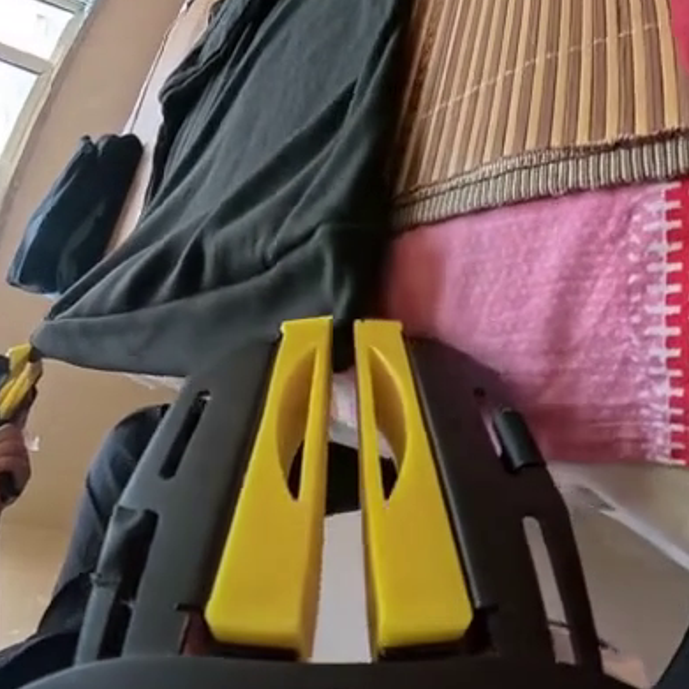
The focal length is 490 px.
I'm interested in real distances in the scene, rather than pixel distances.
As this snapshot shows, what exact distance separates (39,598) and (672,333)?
1.639m

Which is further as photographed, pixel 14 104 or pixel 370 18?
pixel 14 104

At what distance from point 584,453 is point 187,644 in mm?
111

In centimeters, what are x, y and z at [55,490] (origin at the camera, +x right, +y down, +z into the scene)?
(-106.7, 54.5, 158.6)

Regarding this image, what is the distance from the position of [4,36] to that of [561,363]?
2403 millimetres

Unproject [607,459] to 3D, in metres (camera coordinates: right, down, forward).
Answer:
(0.072, 0.031, 0.121)

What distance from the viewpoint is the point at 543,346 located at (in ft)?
0.432

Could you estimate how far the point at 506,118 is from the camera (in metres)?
0.155

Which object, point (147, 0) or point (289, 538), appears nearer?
point (289, 538)

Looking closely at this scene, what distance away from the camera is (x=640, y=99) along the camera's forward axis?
0.115 m

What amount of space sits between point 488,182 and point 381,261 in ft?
0.179

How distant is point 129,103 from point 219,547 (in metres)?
1.972

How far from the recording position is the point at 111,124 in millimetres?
1598

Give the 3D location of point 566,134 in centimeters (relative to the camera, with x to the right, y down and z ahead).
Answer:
(6.8, -6.3, 13.3)

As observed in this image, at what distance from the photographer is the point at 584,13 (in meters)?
0.137

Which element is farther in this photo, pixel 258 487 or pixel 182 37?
pixel 182 37

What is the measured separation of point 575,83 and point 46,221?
989 millimetres

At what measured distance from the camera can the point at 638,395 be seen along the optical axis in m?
0.112

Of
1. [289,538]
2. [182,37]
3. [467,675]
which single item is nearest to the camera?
[467,675]

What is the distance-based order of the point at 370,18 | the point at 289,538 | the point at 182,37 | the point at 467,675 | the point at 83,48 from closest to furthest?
the point at 467,675 < the point at 289,538 < the point at 370,18 < the point at 182,37 < the point at 83,48

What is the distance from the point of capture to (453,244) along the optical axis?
0.538 ft

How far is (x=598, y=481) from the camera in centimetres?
12.4

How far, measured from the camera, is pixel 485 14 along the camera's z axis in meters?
0.180
